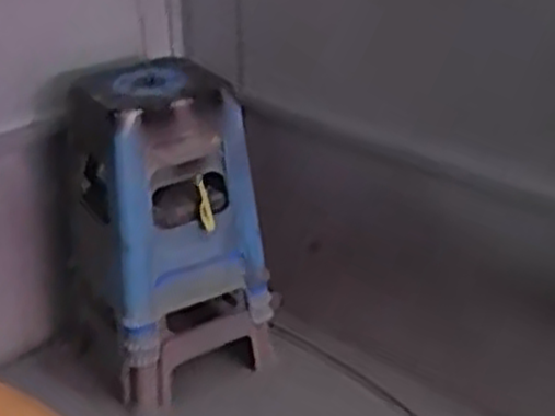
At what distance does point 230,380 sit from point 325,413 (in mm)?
216

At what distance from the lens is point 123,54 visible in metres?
1.630

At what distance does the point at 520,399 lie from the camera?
1.765 metres

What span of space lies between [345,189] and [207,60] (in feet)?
1.217

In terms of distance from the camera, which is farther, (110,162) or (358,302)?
(358,302)

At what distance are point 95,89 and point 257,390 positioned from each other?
2.410 feet

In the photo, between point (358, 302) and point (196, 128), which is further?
point (358, 302)

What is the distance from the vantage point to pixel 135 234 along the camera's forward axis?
5.136 feet

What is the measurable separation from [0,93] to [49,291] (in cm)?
39.8

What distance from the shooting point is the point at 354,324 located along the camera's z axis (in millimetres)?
1901

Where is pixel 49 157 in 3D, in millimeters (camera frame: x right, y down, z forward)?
(-435, -97, 1646)

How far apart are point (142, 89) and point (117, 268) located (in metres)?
0.361

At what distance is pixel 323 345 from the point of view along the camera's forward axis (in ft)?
6.521

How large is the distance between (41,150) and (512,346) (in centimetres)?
98.1

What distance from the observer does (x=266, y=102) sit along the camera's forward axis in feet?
5.445

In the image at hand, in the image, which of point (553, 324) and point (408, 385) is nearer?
point (553, 324)

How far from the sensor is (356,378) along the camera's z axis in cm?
186.2

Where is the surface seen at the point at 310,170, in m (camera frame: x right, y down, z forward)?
(0.062, -0.071, 1.650)

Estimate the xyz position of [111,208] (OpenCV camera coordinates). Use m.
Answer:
(-0.302, 0.001, 1.570)

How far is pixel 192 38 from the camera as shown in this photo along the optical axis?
1.673 metres

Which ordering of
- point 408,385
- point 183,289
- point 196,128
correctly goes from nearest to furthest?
1. point 196,128
2. point 183,289
3. point 408,385

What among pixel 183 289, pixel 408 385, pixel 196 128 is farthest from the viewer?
pixel 408 385

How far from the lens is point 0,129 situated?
163.8 cm
